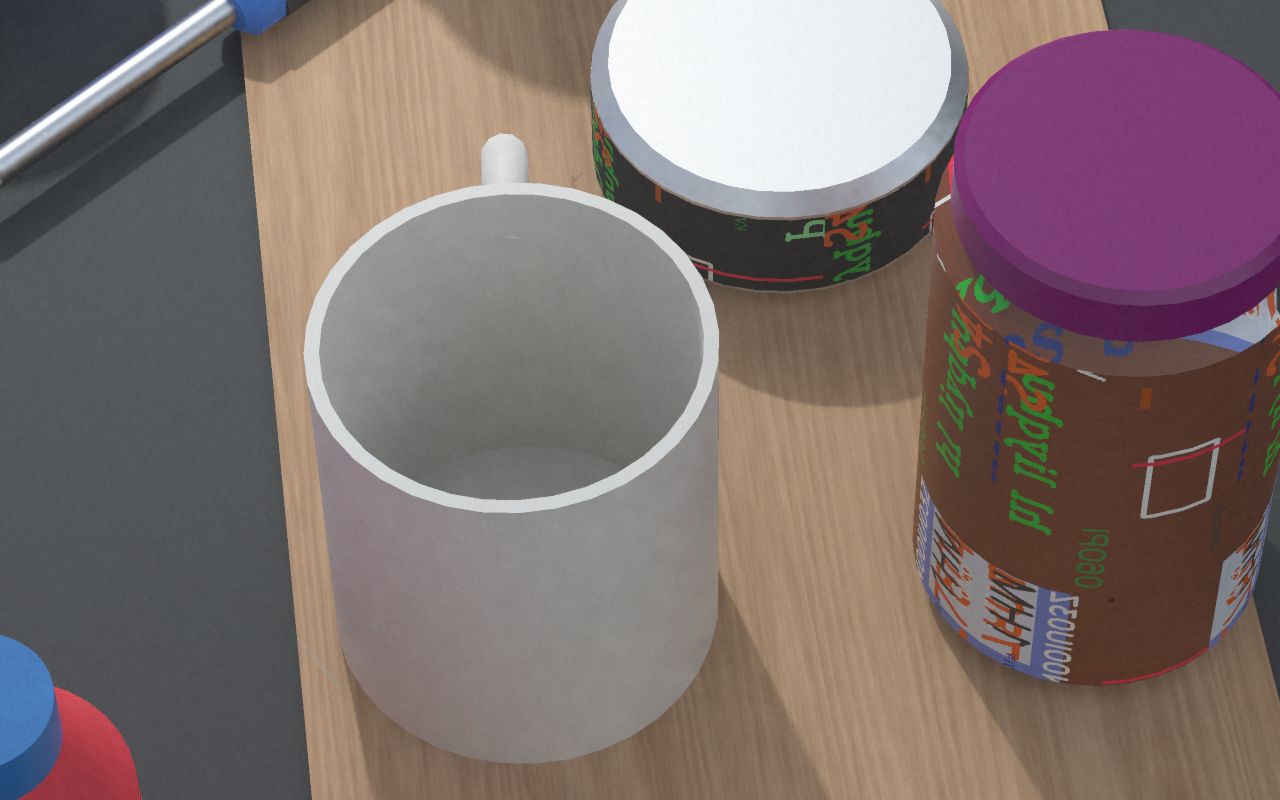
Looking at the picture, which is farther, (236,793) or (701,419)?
(236,793)

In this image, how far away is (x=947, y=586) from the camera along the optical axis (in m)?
0.90

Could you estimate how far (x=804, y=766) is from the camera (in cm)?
89.2

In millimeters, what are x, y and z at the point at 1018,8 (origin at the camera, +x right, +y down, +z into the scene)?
(90, -93, 1016)

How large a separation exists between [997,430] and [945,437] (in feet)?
0.08

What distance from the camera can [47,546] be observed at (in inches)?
36.65

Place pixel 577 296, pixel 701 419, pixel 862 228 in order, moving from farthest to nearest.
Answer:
pixel 862 228 > pixel 577 296 > pixel 701 419

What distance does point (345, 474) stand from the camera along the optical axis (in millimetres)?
837

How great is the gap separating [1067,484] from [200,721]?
0.637 feet

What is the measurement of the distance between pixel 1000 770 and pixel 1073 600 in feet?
0.14

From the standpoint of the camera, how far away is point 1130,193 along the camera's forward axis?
0.81m

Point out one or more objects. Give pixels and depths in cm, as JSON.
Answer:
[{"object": "jar", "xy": [1103, 358], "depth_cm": 80.9}]

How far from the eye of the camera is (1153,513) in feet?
2.78

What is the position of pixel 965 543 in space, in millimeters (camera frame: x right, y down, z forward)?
(67, 29, 877)

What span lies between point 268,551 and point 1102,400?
0.674ft

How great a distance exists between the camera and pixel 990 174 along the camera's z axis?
0.81 meters

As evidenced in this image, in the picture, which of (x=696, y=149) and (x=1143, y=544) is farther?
(x=696, y=149)

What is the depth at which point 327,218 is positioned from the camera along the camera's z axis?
3.218 feet
